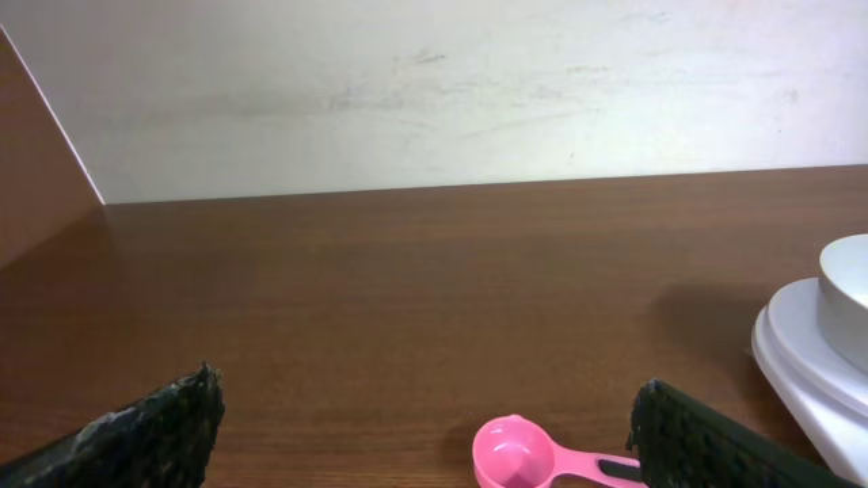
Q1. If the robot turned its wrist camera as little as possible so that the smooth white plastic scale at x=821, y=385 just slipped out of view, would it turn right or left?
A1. left

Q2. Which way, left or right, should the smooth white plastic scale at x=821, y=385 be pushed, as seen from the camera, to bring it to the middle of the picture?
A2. left

